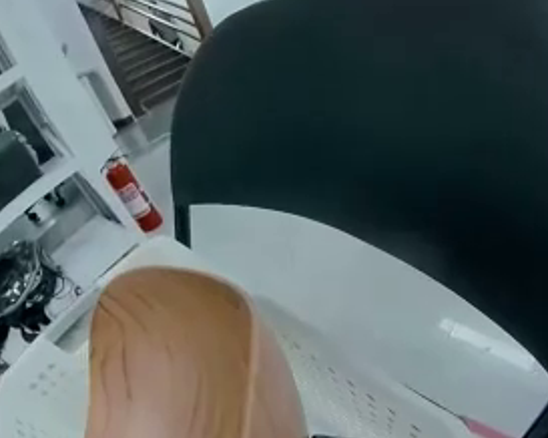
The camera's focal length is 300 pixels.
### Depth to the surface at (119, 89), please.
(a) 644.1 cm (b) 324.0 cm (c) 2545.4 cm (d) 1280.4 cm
(b) 324.0 cm

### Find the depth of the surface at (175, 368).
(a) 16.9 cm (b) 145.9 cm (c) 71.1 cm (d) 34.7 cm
(a) 16.9 cm

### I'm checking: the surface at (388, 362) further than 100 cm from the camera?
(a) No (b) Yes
(a) No

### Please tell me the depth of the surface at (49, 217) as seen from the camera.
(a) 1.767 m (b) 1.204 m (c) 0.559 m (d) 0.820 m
(a) 1.767 m

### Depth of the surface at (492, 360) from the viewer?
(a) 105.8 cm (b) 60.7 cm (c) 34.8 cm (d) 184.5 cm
(b) 60.7 cm

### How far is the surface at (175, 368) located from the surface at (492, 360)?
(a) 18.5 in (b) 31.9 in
(b) 31.9 in

